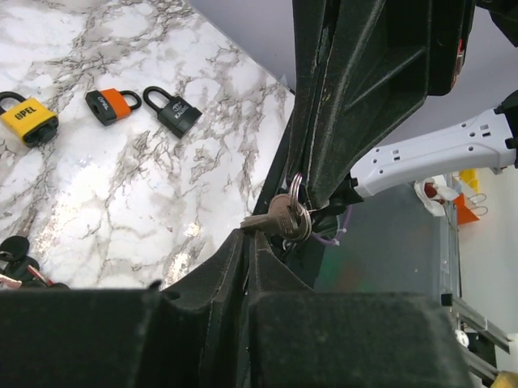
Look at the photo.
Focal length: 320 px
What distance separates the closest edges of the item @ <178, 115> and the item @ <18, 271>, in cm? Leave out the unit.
24.6
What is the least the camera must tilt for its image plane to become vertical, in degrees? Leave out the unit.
50
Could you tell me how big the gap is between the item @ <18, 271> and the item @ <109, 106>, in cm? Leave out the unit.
18.9
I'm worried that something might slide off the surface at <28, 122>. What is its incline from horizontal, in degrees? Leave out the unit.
13
